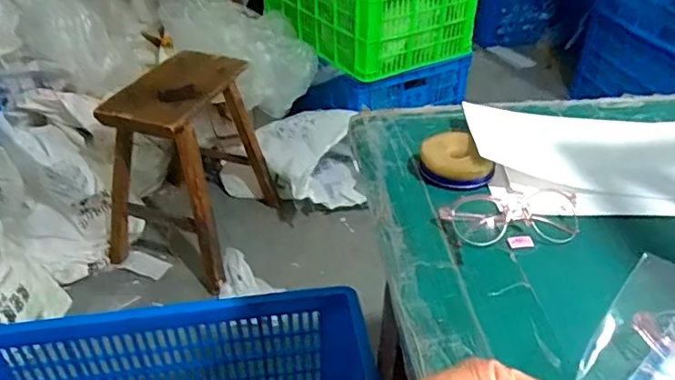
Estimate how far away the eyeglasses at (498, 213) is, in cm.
48.8
